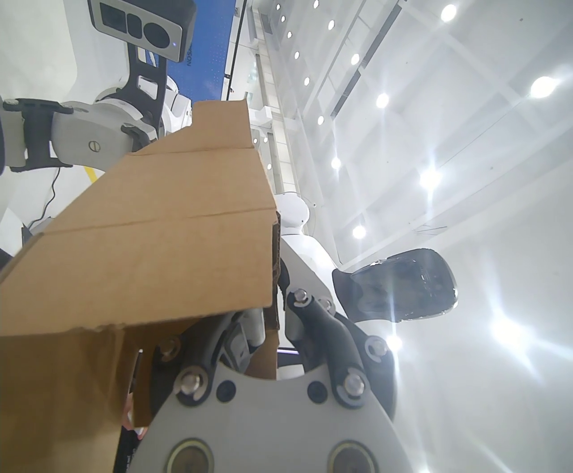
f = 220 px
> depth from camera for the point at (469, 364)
Around 3.36 metres.
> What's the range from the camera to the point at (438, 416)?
Around 3.42 metres.
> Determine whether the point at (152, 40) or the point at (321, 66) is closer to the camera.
The point at (152, 40).
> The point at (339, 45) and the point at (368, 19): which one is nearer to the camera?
The point at (368, 19).
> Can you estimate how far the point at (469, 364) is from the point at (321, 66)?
Around 7.35 metres.
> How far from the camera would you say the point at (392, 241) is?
Around 4.43 metres.
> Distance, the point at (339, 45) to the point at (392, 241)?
Around 4.80 metres.
